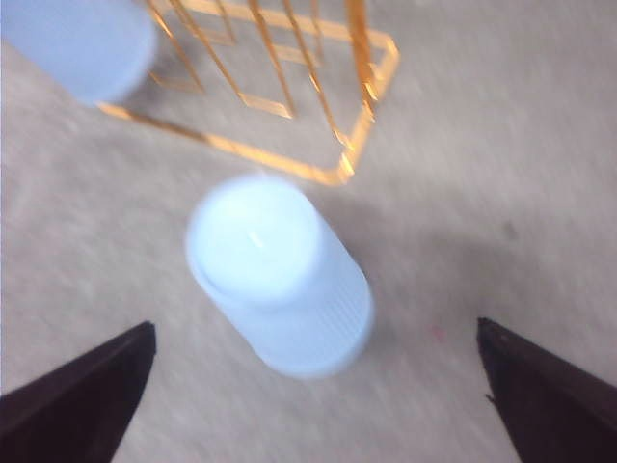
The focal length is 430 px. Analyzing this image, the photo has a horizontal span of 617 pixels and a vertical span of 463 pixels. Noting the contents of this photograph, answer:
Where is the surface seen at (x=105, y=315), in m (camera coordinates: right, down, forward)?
(-0.143, 0.058, 0.296)

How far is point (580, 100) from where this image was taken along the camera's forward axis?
0.978ft

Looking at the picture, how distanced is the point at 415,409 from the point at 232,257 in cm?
13.9

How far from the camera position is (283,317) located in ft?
0.60

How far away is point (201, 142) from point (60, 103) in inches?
5.77

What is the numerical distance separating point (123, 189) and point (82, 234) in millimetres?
44

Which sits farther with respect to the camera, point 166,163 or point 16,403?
point 166,163

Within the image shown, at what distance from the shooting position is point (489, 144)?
0.975 feet

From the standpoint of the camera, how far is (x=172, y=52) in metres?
0.38

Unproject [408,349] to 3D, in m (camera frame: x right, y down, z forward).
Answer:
(0.053, 0.069, 0.254)

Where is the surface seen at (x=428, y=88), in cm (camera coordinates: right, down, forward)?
(8.3, -10.5, 32.4)

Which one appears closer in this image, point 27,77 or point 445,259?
point 445,259

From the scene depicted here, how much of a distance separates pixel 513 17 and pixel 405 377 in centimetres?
28.0

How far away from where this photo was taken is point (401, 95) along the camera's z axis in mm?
325

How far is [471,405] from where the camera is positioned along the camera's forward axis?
0.24 meters

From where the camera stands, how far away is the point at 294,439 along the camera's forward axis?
0.25 meters

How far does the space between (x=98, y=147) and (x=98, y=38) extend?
9.9cm

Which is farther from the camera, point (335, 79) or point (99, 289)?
point (335, 79)

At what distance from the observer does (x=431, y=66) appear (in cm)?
33.1

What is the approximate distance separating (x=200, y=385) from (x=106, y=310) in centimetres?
8.8

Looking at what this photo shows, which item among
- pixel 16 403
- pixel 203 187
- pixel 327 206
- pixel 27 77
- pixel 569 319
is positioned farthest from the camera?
pixel 27 77

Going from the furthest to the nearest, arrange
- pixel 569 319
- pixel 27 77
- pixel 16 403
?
1. pixel 27 77
2. pixel 569 319
3. pixel 16 403

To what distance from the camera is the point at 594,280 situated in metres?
0.25
